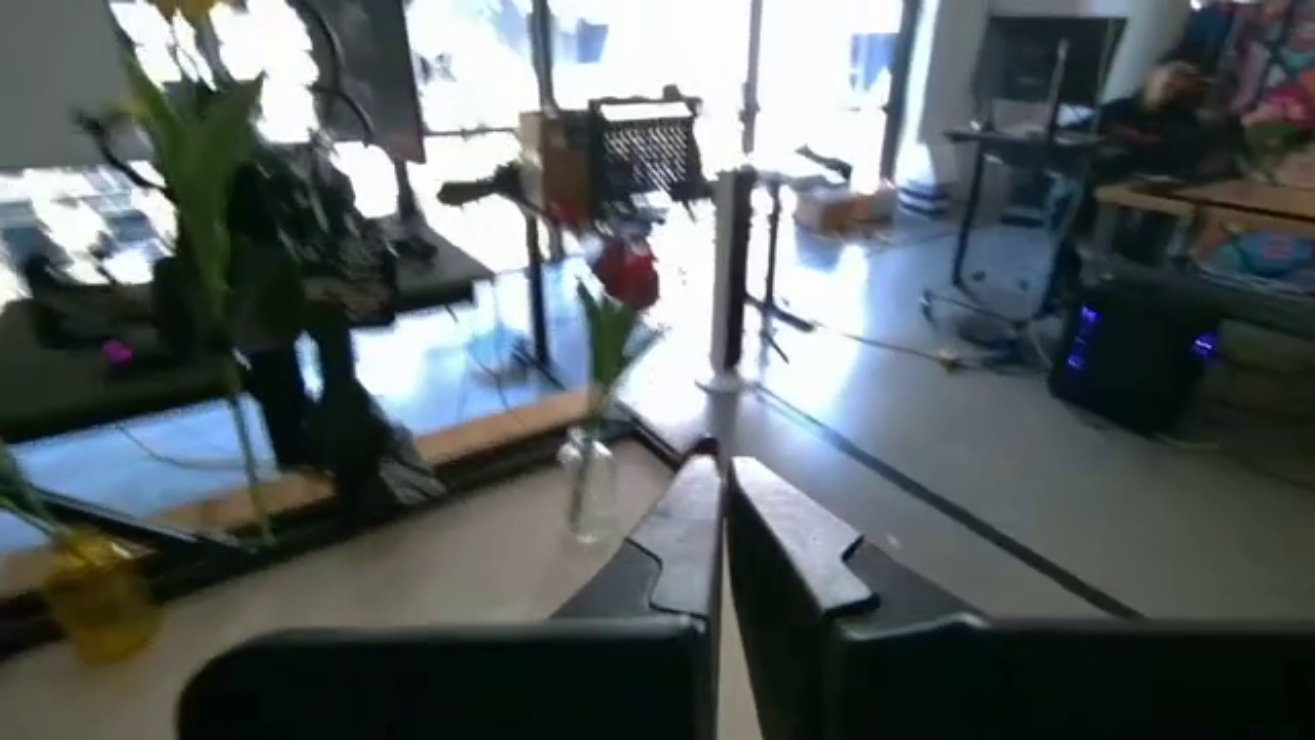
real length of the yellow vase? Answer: Approx. 13.1 cm
